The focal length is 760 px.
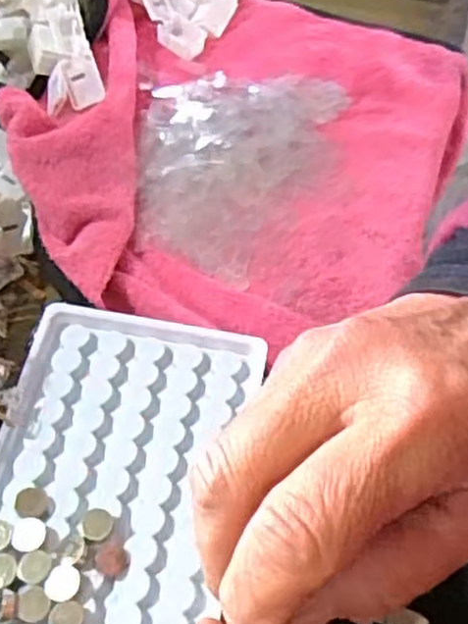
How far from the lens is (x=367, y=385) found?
19.0cm

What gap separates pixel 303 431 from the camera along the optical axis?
0.192 meters

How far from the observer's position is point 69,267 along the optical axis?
335 mm

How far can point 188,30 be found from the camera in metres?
0.450

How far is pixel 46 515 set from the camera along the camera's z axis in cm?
26.6

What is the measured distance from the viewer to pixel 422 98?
44.3 cm

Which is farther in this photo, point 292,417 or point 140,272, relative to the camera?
point 140,272

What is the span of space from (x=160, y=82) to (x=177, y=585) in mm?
288

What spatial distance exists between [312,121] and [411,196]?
0.069 meters

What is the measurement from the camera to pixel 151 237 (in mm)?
370

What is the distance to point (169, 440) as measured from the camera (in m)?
0.289

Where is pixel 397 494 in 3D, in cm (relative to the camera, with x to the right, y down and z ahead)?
(3.9, 4.3, 17.9)

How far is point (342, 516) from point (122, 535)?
116mm

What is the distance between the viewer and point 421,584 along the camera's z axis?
20.3 cm

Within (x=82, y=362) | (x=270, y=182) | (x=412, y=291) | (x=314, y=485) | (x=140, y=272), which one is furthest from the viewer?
(x=270, y=182)

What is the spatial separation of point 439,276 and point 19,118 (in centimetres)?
23.0

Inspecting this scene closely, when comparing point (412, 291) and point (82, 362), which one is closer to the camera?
point (412, 291)

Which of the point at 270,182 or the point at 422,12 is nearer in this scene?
the point at 270,182

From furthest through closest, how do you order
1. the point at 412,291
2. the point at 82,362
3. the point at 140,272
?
the point at 140,272 > the point at 82,362 > the point at 412,291

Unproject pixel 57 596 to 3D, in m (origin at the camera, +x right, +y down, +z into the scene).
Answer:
(-0.059, 0.094, 0.249)

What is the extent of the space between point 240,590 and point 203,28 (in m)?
0.355

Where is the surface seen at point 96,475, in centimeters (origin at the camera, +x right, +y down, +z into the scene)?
(-5.1, 6.1, 28.2)

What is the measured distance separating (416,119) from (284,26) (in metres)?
0.104
